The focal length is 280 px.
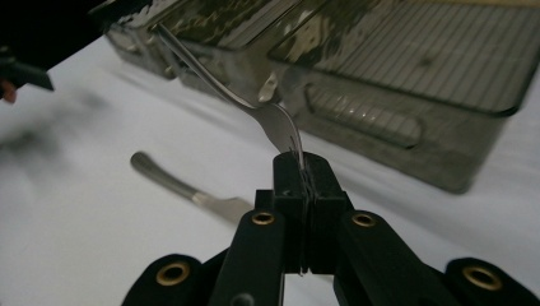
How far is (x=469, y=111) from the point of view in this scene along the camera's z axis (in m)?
0.131

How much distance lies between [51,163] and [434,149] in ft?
1.298

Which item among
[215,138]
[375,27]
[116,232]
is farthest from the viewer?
[375,27]

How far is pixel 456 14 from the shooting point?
0.984 feet

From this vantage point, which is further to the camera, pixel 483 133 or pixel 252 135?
pixel 252 135

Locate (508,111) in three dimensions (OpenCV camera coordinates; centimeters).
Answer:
(10.7, -1.9, 12.3)

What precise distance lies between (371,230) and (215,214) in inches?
6.79

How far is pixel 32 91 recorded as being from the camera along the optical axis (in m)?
0.480

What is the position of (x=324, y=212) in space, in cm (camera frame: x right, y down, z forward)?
(1.5, 1.6, 7.4)

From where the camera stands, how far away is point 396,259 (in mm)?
56

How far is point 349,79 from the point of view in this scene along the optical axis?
0.167m

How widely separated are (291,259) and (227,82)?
22.1 cm

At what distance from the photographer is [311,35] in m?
0.239

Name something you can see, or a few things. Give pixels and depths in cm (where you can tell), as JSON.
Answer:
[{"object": "metal fork", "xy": [255, 110]}, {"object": "metal knife", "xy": [185, 189], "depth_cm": 24.2}]

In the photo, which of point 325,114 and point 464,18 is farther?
point 464,18

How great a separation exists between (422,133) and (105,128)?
348 millimetres

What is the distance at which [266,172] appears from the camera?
233mm

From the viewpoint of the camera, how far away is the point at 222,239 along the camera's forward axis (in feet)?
0.677
